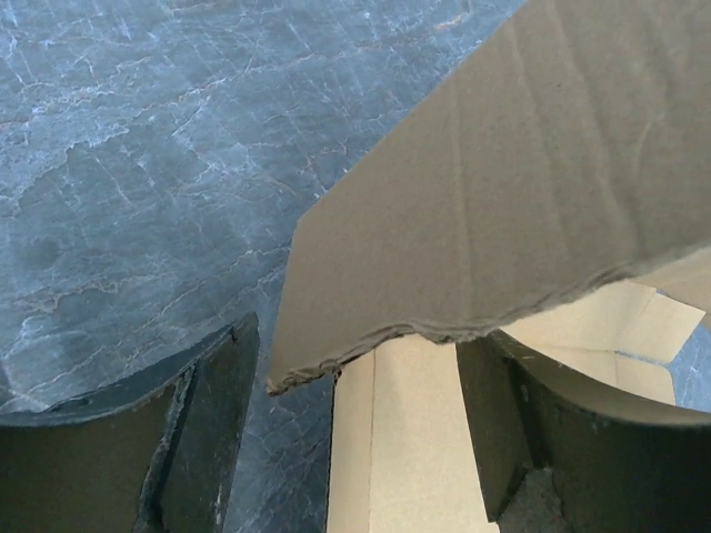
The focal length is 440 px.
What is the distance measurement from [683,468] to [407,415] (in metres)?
0.17

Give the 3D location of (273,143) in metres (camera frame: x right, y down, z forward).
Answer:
(-0.053, -0.074, 0.259)

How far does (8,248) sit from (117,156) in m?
0.06

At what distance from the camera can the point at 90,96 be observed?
208 mm

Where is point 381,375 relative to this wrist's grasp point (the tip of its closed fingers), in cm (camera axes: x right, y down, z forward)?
(1.2, 3.4, 6.5)

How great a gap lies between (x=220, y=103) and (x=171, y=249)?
93 millimetres

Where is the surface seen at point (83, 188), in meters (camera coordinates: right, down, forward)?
(-0.126, -0.036, 0.195)

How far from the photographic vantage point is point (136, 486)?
7.1cm

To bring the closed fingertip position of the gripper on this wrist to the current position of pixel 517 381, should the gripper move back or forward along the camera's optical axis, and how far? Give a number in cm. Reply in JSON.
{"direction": "back", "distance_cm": 5.4}

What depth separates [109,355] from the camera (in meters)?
0.18

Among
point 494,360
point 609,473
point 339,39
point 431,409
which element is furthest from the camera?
point 339,39

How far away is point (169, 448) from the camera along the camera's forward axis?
0.08 meters

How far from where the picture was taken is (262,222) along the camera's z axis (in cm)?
23.9

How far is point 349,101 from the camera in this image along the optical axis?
0.30 meters

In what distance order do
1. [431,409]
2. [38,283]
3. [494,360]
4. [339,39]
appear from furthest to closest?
[339,39] > [431,409] > [38,283] > [494,360]

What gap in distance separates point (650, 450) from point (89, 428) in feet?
0.24

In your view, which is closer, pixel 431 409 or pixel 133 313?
pixel 133 313

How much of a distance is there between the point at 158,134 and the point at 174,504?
190mm

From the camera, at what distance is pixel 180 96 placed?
23.5cm

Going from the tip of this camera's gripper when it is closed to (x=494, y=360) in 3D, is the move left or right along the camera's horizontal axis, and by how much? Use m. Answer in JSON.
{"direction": "right", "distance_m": 0.036}

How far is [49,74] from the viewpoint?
20.1 cm

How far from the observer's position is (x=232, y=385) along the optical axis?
12.2 cm

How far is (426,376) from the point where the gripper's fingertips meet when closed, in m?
0.09

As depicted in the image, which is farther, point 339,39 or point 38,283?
point 339,39

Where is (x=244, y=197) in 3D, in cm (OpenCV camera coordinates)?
(-6.4, -3.8, 23.8)

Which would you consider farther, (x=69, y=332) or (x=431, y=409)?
(x=431, y=409)

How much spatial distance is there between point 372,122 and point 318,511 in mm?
245
